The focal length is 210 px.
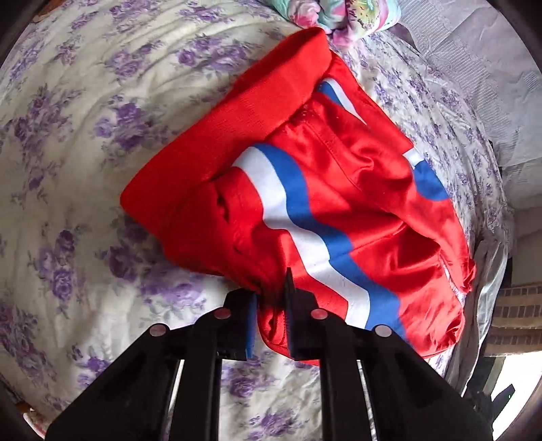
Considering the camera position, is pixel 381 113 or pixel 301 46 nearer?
pixel 301 46

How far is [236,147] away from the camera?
112 mm

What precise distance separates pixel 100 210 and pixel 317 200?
136 millimetres

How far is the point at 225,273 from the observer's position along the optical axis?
3.83 inches

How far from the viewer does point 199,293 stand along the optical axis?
0.354ft

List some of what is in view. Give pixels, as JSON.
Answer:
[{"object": "floral bedspread", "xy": [84, 169]}, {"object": "colourful floral pillow", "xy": [342, 17]}]

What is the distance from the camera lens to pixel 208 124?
0.345 ft

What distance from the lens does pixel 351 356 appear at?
0.05 m

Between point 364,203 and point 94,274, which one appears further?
point 364,203

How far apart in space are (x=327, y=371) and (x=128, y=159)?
0.14 meters

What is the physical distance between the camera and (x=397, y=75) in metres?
0.29

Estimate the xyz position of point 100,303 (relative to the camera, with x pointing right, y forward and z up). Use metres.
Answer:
(-0.094, 0.081, -0.045)

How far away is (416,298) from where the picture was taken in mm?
199

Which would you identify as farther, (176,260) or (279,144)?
(279,144)

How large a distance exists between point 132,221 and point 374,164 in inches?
7.26

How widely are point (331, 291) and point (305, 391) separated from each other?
3.91 inches

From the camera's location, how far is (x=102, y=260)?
85mm

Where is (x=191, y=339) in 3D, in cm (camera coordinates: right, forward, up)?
(-2.7, 6.0, -4.1)
